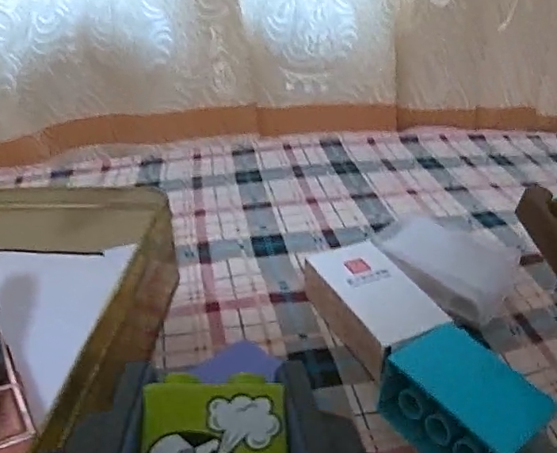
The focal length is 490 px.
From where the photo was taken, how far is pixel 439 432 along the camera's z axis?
0.541 ft

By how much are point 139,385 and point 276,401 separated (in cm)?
3.1

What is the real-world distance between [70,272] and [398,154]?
312 millimetres

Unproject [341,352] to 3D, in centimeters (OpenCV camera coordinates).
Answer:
(3.1, 5.9, 22.3)

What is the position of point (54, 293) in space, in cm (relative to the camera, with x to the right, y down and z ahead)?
(-12.7, 3.8, 25.2)

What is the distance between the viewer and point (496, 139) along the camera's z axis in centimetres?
48.6

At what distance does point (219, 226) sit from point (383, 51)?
0.255 metres

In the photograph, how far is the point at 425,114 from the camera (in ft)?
1.639

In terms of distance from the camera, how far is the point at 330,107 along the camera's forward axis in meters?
0.476

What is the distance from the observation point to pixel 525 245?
0.306 meters

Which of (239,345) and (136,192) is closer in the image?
(239,345)

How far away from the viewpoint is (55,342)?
21.7 cm

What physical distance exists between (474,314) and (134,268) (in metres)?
0.168

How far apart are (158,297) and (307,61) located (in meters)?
0.300

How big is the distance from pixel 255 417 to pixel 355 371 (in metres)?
0.124

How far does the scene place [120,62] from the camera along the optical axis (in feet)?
1.371

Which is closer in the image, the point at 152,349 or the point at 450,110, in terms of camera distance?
the point at 152,349

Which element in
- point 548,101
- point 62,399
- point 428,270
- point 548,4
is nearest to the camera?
point 62,399

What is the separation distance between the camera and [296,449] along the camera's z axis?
0.287ft

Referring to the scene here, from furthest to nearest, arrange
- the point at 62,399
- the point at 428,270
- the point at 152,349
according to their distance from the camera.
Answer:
the point at 428,270, the point at 152,349, the point at 62,399

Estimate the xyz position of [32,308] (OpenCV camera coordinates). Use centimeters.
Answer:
(-13.5, 4.5, 24.0)

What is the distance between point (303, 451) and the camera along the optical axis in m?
0.084

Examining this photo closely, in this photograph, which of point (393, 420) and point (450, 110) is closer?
point (393, 420)
